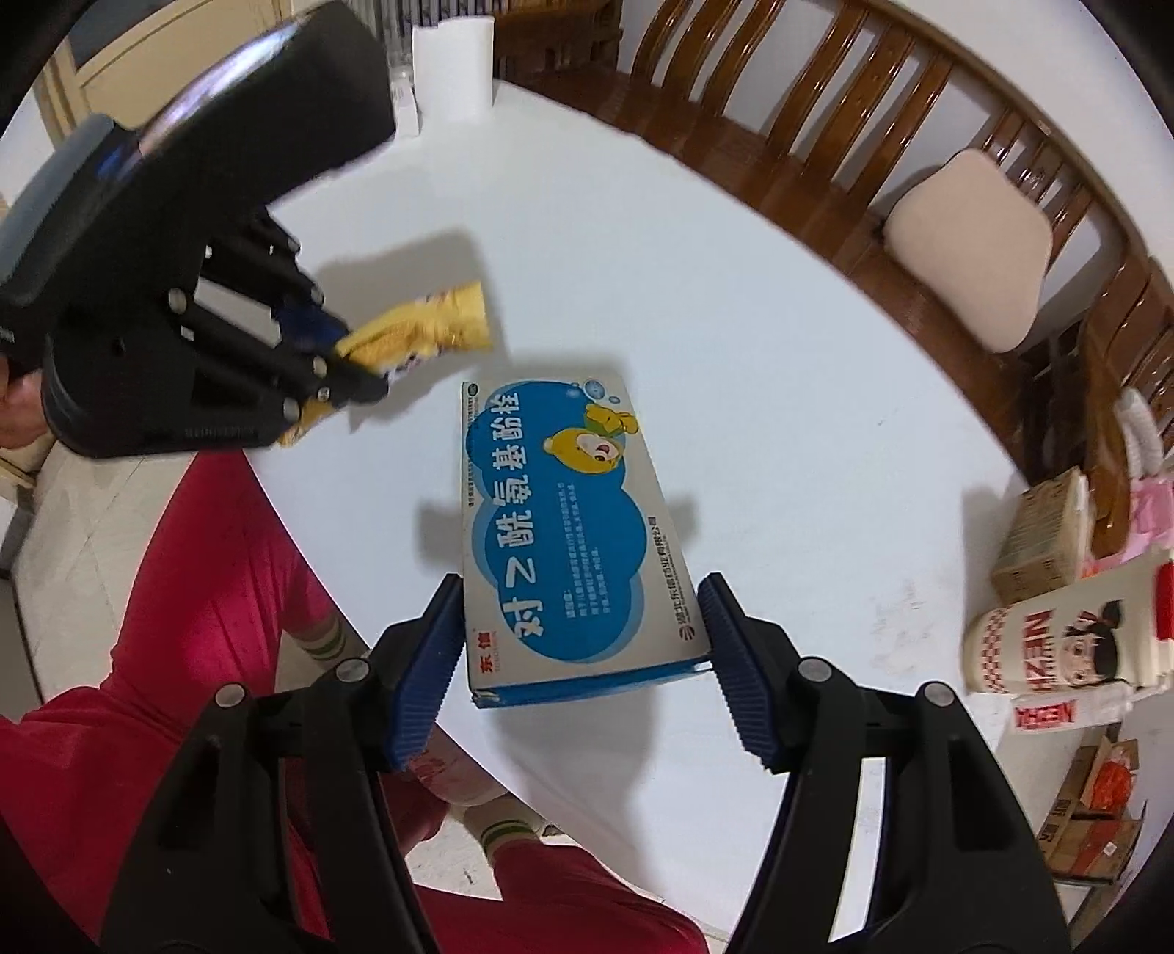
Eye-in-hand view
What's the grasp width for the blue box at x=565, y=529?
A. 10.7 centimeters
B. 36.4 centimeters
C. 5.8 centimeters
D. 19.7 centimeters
C. 5.8 centimeters
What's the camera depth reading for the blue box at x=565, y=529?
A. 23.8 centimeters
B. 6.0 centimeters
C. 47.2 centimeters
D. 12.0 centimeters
D. 12.0 centimeters
